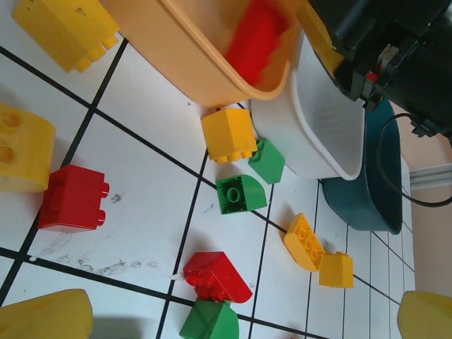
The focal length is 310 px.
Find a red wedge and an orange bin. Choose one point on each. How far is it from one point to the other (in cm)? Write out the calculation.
Red wedge: pixel (218, 276), depth ≈ 22.5 cm
Orange bin: pixel (171, 39), depth ≈ 21.0 cm
Difference in the image plane ≈ 16.7 cm
Depth difference = 22.5 - 21.0 = 1.5 cm
Distance = √(difference in the image plane² + depth difference²) = √(16.7² + 1.5²) = 16.8 cm
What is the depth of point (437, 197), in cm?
85.5
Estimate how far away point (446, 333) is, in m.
0.074
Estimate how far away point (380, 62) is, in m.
0.193
